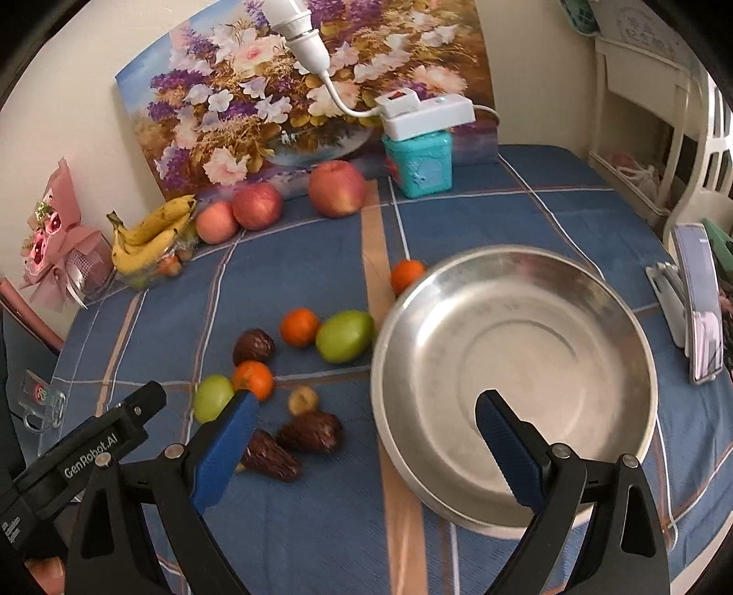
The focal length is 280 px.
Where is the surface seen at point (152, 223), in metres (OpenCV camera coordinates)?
(-0.350, -0.149, 0.345)

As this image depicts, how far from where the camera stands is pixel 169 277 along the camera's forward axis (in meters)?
0.380

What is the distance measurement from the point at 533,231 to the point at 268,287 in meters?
0.312

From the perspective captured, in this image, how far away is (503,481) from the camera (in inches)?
6.03

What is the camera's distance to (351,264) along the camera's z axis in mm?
293

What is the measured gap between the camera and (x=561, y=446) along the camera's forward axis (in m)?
0.065

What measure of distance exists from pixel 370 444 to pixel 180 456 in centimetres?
15.4

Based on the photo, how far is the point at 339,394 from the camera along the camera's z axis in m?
0.221

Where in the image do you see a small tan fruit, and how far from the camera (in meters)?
[303, 401], 0.205 meters

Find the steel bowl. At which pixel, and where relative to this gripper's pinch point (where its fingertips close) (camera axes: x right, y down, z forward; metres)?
(513, 357), offset (0.120, -0.001, 0.076)

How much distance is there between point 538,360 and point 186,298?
0.424m

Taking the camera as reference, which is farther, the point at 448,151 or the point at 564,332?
the point at 448,151

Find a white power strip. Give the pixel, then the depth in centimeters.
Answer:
(426,115), 26.6 centimeters

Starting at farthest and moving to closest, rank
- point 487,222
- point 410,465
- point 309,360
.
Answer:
point 487,222 → point 309,360 → point 410,465

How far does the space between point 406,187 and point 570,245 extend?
0.221 metres

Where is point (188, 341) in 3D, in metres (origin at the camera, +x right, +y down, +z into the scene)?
(-0.216, 0.033, 0.295)

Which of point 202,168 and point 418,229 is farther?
point 202,168

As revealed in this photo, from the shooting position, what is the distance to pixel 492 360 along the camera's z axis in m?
0.209

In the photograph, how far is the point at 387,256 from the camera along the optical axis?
0.287m

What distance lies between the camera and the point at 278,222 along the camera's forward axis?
0.389 metres
